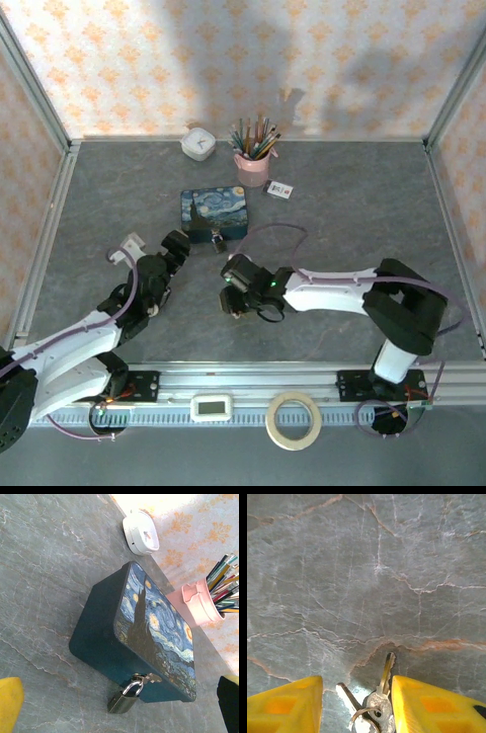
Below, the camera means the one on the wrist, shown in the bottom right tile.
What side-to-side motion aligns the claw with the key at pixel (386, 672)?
Right by 1.6cm
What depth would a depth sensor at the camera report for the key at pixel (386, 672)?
11.1cm
